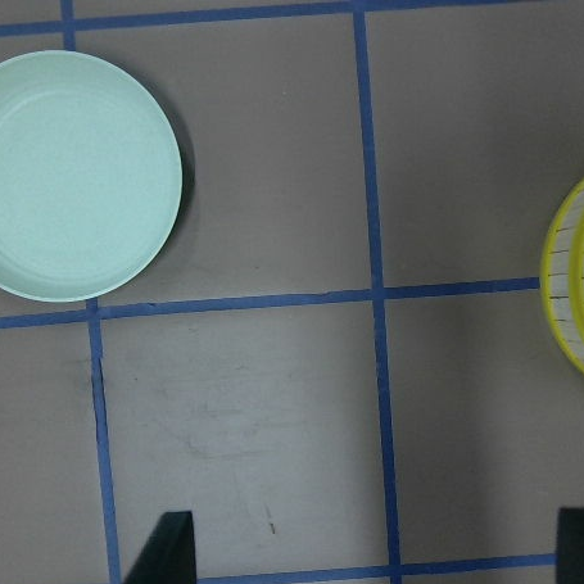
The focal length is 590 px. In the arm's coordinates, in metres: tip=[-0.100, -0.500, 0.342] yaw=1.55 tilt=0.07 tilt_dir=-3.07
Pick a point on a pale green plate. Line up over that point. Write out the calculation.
Pale green plate: at (58, 167)
Spot straight below the gripper: (343, 364)
Gap right in the image ≈ -0.235 m
Gap up in the image ≈ 0.168 m
Image right, in the arm's axes = (cos(yaw), sin(yaw)) = (cos(1.55), sin(1.55)) = (0.021, 1.000)
Image up, in the arm's axes = (-sin(yaw), cos(yaw)) = (-1.000, 0.021)
Move = gap right × image right + gap up × image up = -0.235 × (0.021, 1.000) + 0.168 × (-1.000, 0.021) = (-0.173, -0.231) m
Goal = tip + move = (-0.100, -0.500) + (-0.173, -0.231) = (-0.273, -0.731) m
Length of the move = √((-0.173)² + (-0.231)²) = 0.289 m
Lined up before the move (within 0.02 m)? 0.289 ≥ 0.02, so no
